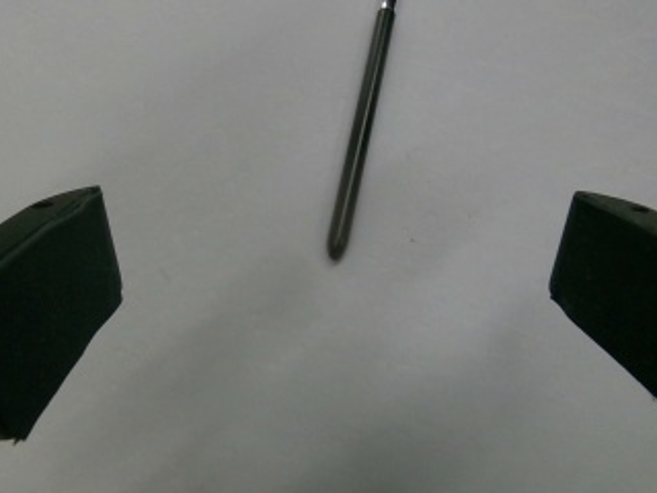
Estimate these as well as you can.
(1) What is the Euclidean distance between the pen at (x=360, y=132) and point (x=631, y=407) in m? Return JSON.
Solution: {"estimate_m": 0.129}
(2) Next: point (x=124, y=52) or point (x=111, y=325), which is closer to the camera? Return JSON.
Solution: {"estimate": "point (x=111, y=325)"}
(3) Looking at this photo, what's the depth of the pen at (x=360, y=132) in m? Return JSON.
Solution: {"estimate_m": 0.167}
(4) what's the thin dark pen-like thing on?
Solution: it's on a plain whitish-grey surface.
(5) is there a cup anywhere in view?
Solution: no, there's no cup in view.
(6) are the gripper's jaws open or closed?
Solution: the jaws are open, with a wide gap between them.
